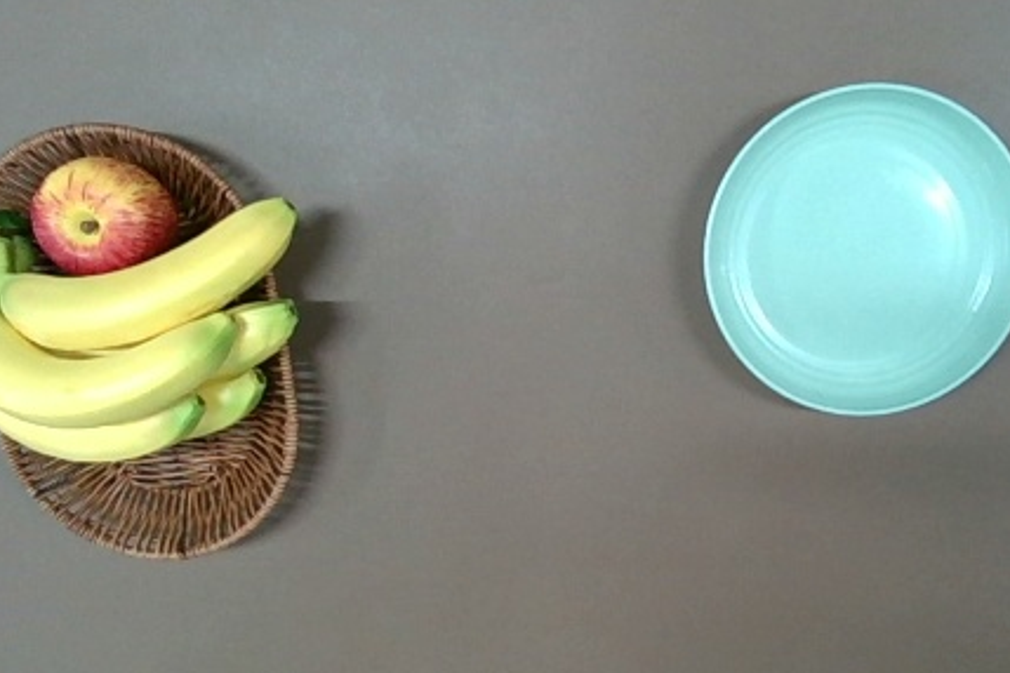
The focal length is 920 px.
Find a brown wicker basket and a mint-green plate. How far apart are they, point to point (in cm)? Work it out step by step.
Brown wicker basket: pixel (175, 504), depth ≈ 61.6 cm
Mint-green plate: pixel (869, 229), depth ≈ 56.4 cm
Offset in the image plane ≈ 49.0 cm
Depth offset = 61.6 − 56.4 = 5.2 cm
Distance = √(offset in the image plane² + depth offset²) = √(49.0² + 5.2²) = 49.3 cm
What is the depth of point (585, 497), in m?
0.62
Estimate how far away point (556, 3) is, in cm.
54.9
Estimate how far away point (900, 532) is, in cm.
61.1
